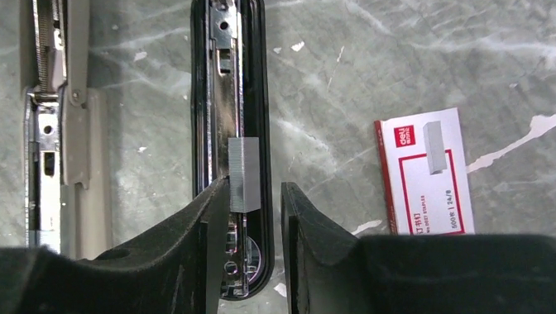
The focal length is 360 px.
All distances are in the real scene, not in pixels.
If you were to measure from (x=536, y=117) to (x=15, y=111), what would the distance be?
0.905ft

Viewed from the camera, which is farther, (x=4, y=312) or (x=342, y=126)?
(x=342, y=126)

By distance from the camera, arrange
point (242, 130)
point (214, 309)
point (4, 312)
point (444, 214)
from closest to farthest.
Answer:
point (4, 312)
point (214, 309)
point (242, 130)
point (444, 214)

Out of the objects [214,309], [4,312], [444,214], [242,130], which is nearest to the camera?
[4,312]

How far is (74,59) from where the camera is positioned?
16.2 cm

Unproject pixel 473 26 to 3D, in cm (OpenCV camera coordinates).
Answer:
(10.2, -6.8, 18.7)

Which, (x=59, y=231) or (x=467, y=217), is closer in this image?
(x=59, y=231)

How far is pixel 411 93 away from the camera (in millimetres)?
188

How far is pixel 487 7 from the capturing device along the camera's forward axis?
18.6 cm

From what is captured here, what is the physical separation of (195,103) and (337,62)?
0.076m

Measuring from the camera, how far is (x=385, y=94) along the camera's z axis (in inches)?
7.41

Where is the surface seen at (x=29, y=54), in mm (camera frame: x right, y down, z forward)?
(-114, -47, 158)

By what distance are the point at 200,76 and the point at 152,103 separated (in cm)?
3.8

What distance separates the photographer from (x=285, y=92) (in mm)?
187

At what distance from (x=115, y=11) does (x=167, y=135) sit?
71mm

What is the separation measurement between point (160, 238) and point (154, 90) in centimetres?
11.9

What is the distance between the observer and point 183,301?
2.90 inches

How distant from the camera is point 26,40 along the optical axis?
6.20 inches

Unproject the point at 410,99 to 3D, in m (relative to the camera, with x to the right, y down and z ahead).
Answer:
(0.069, -0.030, 0.189)

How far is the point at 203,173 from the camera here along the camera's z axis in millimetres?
166

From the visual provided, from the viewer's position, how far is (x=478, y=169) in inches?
7.56

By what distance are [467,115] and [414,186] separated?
0.049m
